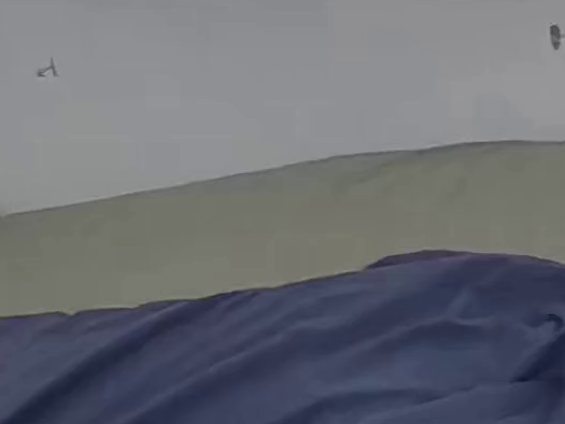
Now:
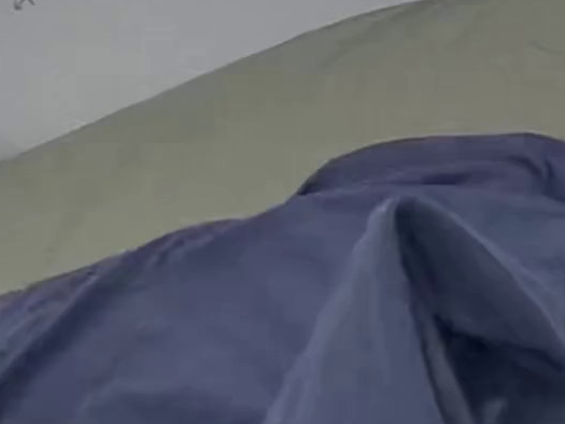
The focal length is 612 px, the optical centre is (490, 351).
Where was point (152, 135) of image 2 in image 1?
[165, 221]
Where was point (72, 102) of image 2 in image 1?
[74, 178]
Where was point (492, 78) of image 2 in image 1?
[484, 218]
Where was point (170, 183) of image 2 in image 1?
[200, 260]
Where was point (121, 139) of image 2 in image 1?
[129, 219]
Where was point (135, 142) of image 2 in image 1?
[147, 224]
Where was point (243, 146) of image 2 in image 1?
[269, 242]
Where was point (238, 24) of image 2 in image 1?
[244, 141]
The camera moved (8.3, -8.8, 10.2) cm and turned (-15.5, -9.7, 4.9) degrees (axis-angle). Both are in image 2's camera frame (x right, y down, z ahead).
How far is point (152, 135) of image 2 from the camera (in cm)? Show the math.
In image 1: (165, 221)
Lens distortion: too large to triangulate
Estimated depth ~ 69.4 cm
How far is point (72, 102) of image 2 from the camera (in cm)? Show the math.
In image 1: (74, 178)
Lens distortion: too large to triangulate
Estimated depth ~ 88.2 cm
